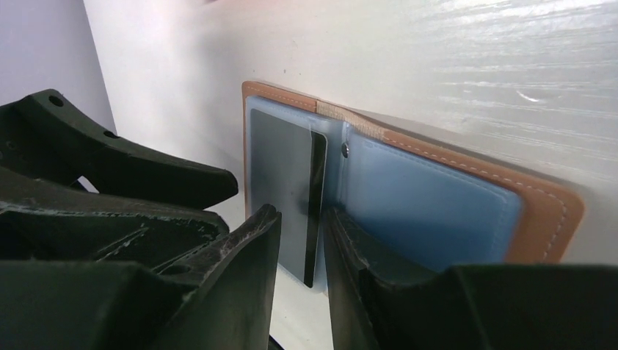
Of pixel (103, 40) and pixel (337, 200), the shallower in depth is pixel (337, 200).
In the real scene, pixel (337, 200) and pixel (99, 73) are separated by 21.6 in, point to point.
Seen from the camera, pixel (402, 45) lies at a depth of 4.3 in.
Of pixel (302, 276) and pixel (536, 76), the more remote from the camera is pixel (302, 276).
